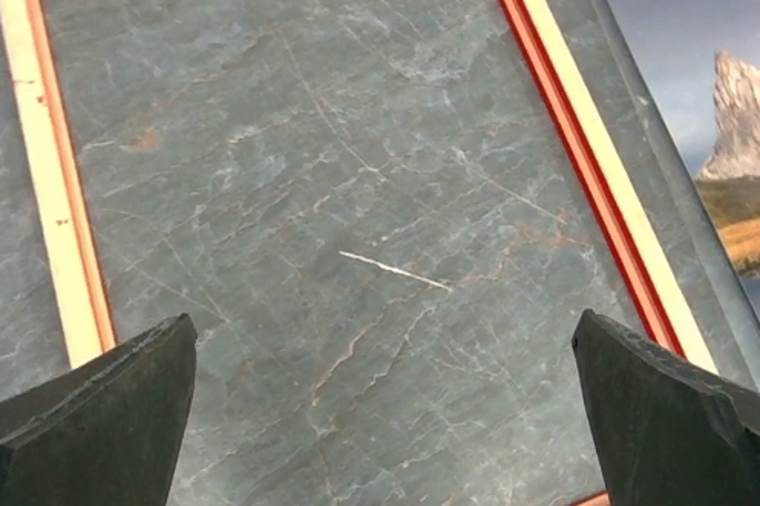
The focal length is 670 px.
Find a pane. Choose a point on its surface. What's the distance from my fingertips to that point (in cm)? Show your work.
Where the fingertips would meet: pixel (386, 330), depth ≈ 14.9 cm
Pane: pixel (337, 203), depth ≈ 39.9 cm
Forward = object depth - fingertip depth = 39.9 - 14.9 = 25.0 cm
Right of the fingertips ≈ -3.3 cm
Down from the fingertips ≈ -4.5 cm
Total distance = √(forward² + right² + down²) = √(25.0² + (-3.3)² + (-4.5)²) = 25.6 cm
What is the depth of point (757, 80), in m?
0.471
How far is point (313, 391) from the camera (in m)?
0.361
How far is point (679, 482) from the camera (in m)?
0.098
